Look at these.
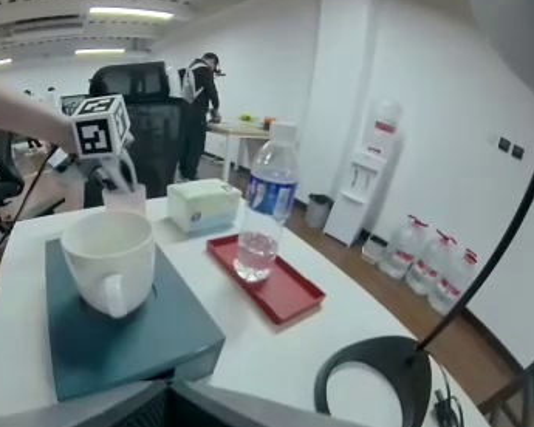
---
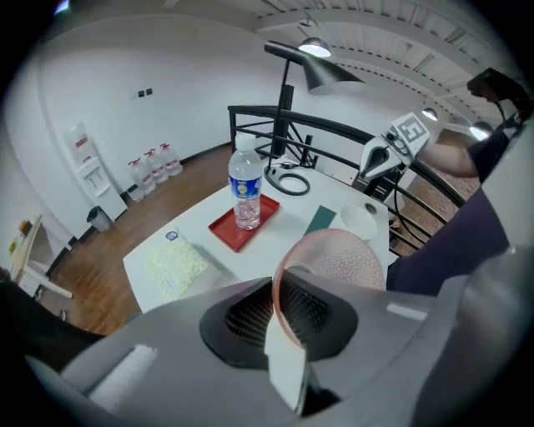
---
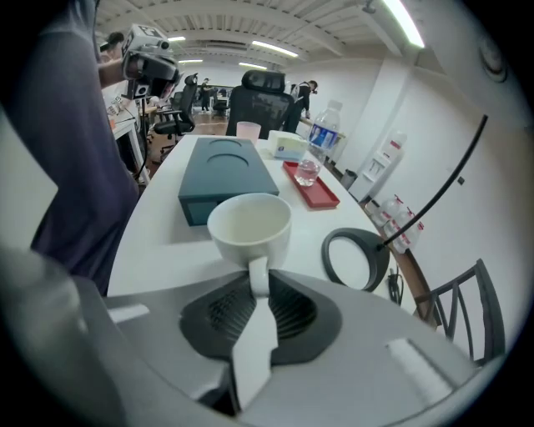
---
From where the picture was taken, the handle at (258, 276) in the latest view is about 0.099 m away.
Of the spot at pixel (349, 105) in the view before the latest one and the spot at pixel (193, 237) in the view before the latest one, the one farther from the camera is the spot at pixel (349, 105) in the view before the latest one.
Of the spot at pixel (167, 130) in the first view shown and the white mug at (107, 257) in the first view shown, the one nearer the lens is the white mug at (107, 257) in the first view shown.
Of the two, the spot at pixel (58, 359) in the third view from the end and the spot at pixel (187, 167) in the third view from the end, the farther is the spot at pixel (187, 167) in the third view from the end.
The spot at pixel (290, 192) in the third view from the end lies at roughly 0.317 m from the camera.
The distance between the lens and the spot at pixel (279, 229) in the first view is 0.343 m.
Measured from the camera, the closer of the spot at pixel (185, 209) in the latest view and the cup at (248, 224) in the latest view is the cup at (248, 224) in the latest view.
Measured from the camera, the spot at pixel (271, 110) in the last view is 0.793 m away.
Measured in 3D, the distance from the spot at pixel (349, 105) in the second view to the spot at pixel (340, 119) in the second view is 0.534 m.
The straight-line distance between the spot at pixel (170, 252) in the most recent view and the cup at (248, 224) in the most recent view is 0.139 m.
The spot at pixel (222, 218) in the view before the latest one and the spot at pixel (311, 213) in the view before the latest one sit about 0.276 m from each other.
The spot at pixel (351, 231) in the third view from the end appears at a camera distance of 2.327 m.
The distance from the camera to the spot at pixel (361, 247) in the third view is 0.245 m.
